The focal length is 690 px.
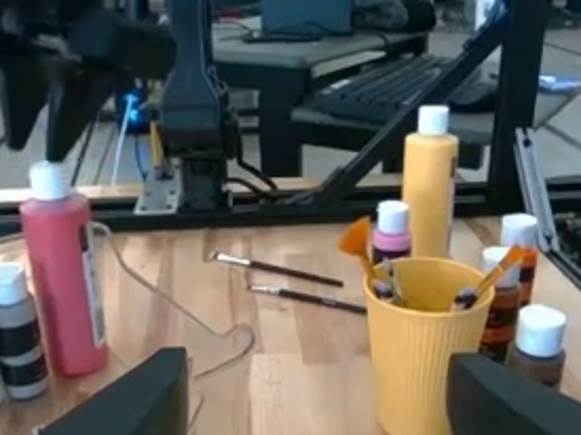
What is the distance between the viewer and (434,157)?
26.51 inches

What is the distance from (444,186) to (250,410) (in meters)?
0.310

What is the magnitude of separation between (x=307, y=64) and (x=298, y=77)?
0.097 feet

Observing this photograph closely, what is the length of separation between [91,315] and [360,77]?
792 mm

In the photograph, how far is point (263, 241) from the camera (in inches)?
31.32

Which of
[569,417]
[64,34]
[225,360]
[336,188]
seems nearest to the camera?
[569,417]

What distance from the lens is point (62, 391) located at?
52.4cm

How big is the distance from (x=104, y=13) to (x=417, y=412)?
326mm

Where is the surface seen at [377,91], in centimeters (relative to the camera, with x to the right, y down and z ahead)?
(13.4, -19.5, 109.5)

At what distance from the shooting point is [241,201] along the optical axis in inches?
34.71

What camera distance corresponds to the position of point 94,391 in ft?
1.724

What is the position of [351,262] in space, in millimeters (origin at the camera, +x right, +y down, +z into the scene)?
(64, 50, 738)

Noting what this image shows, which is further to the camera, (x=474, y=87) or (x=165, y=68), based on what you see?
(x=474, y=87)

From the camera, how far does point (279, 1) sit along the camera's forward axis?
1288mm

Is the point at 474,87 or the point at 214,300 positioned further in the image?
the point at 474,87

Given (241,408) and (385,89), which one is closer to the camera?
(241,408)

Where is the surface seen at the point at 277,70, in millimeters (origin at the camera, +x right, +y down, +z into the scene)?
(-22, -234, 1115)

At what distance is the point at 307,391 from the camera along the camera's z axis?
0.526m

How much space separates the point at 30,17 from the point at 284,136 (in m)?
0.737

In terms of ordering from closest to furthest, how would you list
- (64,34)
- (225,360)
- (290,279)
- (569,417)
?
1. (569,417)
2. (64,34)
3. (225,360)
4. (290,279)

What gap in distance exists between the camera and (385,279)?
0.454 m

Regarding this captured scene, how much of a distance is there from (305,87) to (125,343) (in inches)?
25.32

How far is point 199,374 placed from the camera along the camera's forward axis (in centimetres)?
54.7
